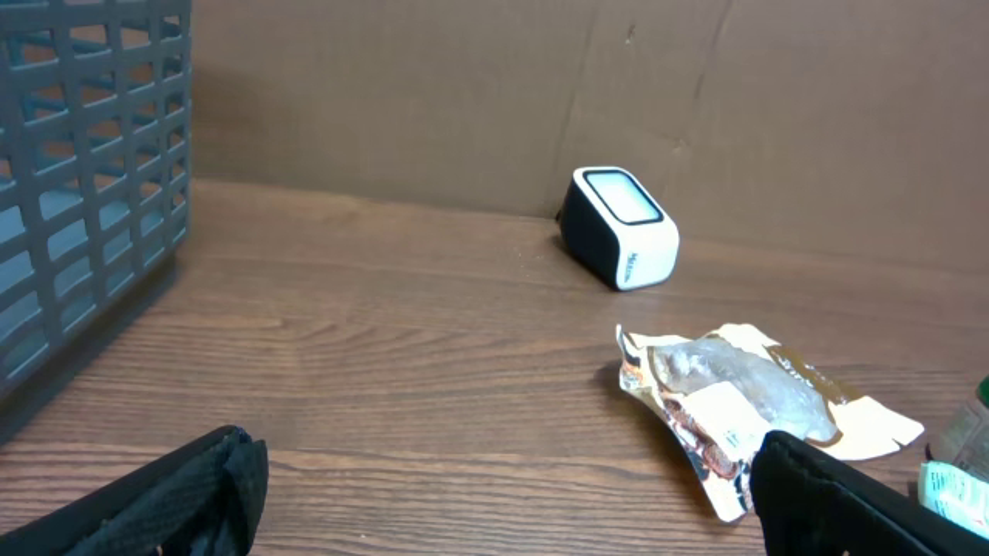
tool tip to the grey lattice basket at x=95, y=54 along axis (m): 0.205
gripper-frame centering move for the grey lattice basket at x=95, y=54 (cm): left 20.3 and up 6.4
